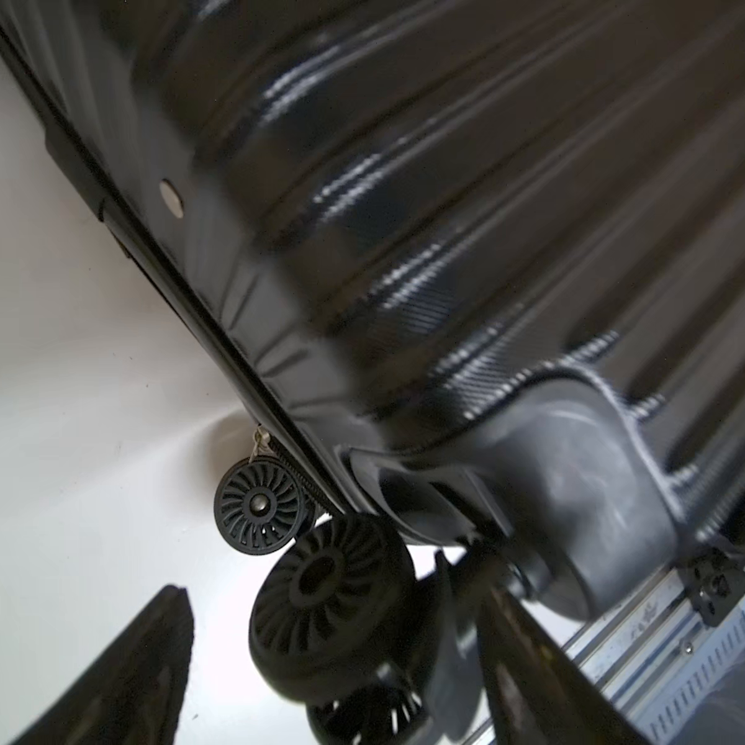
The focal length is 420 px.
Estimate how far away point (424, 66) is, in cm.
8.4
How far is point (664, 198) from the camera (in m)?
0.100
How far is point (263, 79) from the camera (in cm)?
7.8
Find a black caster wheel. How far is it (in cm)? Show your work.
Location: (380, 715)
Edges: (307, 714), (428, 714)
Size in the image = 428 - 307 = 121 px
Physical size: about 3.4 cm
Distance = focal length * physical size / size in the image = 420 * 3.4 / 121 = 11.8 cm
